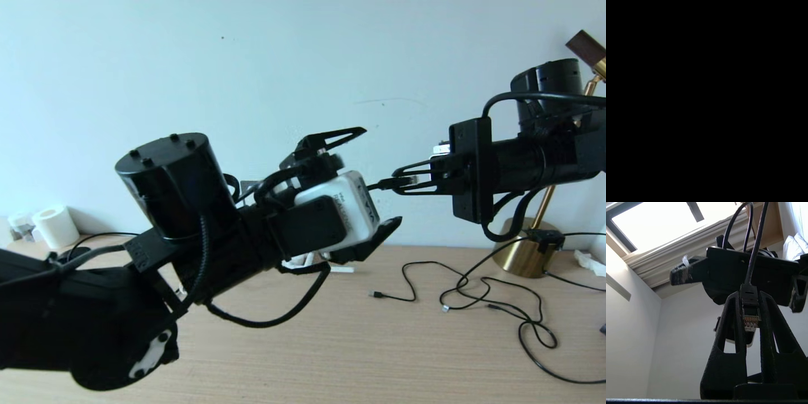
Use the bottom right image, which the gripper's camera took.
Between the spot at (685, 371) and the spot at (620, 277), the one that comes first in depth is the spot at (685, 371).
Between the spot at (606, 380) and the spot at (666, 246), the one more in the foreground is the spot at (606, 380).
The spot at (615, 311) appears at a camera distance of 2.97 metres.
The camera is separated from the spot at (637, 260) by 3.86 metres.
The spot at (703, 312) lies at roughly 2.93 metres from the camera.
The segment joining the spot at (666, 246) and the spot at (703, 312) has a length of 1.62 metres.
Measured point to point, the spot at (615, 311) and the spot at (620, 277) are 0.63 metres apart.
